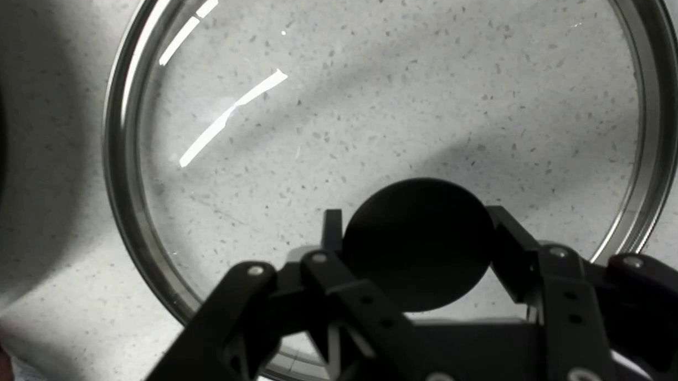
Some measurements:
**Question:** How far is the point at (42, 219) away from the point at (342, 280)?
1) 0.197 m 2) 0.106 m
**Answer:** 1)

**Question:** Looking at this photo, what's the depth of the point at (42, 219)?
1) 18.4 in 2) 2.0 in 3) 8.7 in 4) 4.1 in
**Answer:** 3)

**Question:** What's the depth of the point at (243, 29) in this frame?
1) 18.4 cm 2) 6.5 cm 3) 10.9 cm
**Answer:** 1)

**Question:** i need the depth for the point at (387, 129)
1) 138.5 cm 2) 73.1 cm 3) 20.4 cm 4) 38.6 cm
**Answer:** 3)

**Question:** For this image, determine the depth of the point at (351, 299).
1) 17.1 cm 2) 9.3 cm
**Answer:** 2)

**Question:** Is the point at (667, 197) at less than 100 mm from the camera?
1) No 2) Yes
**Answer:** 1)

